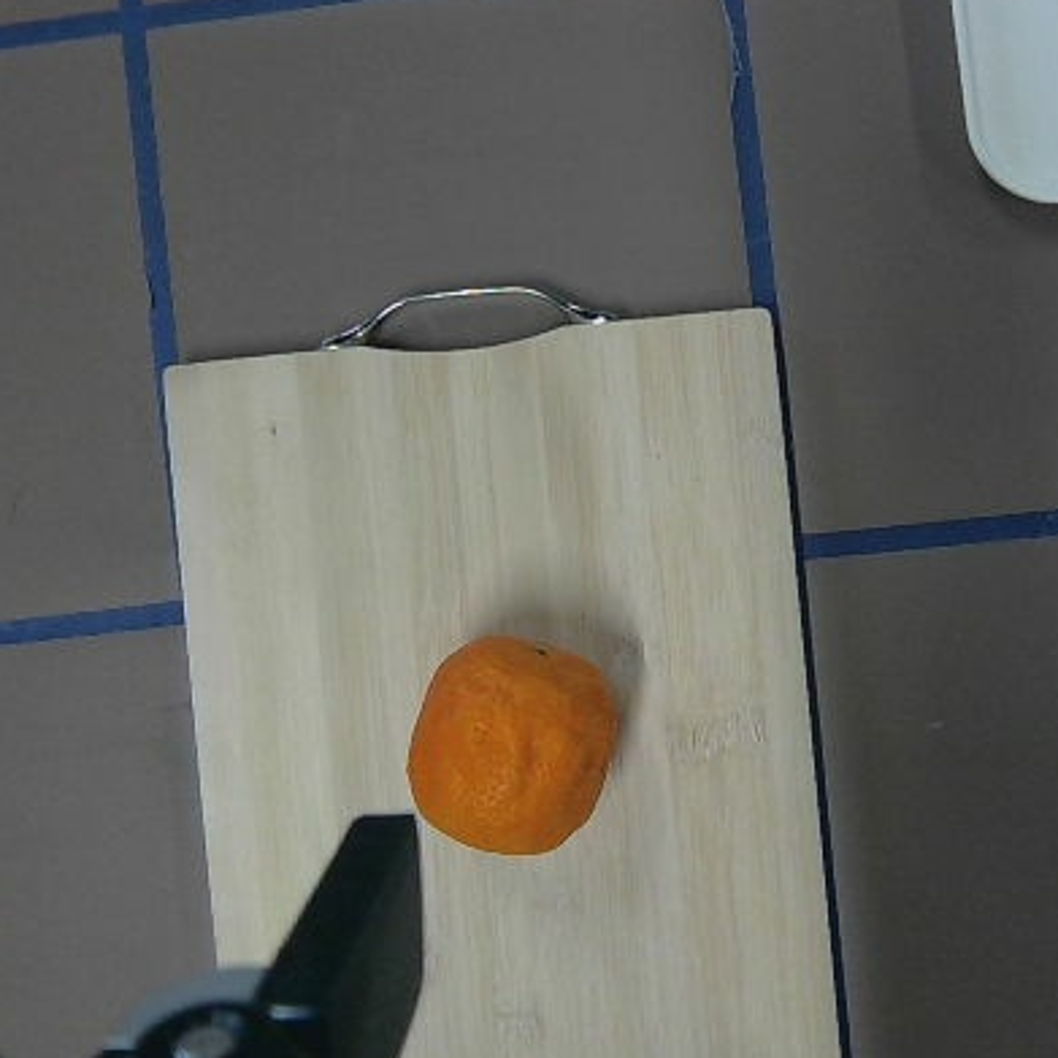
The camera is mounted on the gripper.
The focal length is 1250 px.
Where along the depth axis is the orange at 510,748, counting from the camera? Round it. 0.43 meters
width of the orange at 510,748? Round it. 0.07 meters
